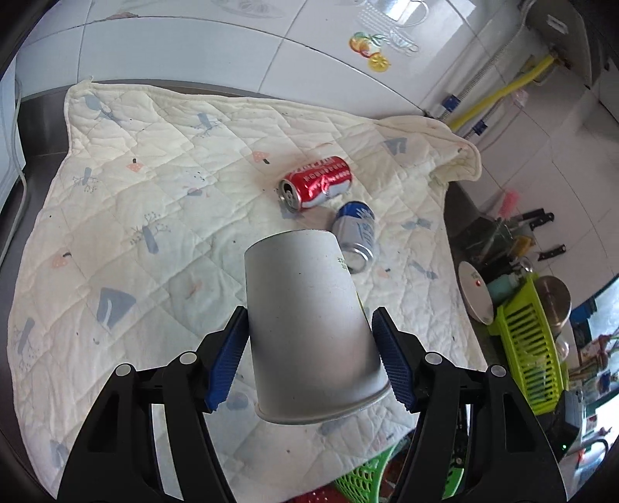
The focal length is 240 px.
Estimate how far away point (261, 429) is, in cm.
18.2
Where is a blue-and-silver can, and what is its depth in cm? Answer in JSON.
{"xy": [353, 226], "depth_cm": 32.4}
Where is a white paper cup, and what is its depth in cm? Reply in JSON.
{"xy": [319, 369], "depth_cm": 8.6}
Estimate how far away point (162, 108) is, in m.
0.249
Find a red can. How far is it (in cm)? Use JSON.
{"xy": [321, 180], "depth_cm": 33.8}
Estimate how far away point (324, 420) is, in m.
0.076
